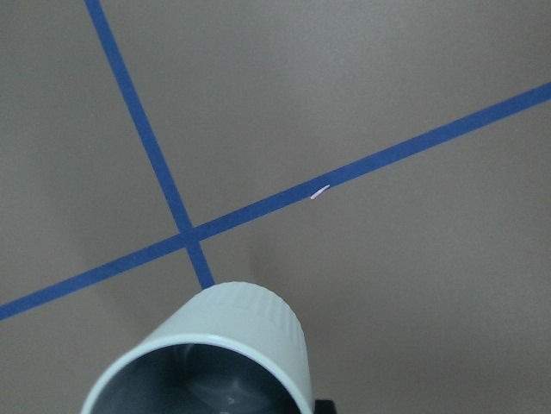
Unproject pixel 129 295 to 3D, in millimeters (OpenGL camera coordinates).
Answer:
(-102, -62, -276)

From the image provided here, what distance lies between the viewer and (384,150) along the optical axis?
0.835 ft

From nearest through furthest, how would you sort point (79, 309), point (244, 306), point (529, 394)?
1. point (244, 306)
2. point (529, 394)
3. point (79, 309)

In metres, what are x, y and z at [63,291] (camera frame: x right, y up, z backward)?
(-0.151, -0.060, -0.281)

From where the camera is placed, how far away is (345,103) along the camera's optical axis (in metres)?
0.257

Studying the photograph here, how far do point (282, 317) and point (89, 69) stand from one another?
0.726ft

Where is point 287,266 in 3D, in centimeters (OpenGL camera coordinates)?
(0.7, -4.0, -26.3)

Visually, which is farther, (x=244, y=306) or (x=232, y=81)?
(x=232, y=81)

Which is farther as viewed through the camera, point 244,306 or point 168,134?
point 168,134

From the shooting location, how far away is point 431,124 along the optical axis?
25.1cm

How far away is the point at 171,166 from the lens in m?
0.270

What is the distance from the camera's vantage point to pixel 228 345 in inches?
5.02

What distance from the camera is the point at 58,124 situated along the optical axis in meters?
0.279

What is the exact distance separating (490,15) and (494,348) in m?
0.207

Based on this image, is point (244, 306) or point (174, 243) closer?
point (244, 306)

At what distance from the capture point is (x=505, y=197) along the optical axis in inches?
9.75

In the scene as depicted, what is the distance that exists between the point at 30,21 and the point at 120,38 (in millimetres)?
69

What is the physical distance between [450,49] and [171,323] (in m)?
0.229

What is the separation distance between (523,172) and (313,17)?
0.164 metres

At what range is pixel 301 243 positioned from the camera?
26.2 centimetres

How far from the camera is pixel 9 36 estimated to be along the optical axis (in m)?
0.282

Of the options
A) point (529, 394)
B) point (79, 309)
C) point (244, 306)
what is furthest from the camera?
point (79, 309)
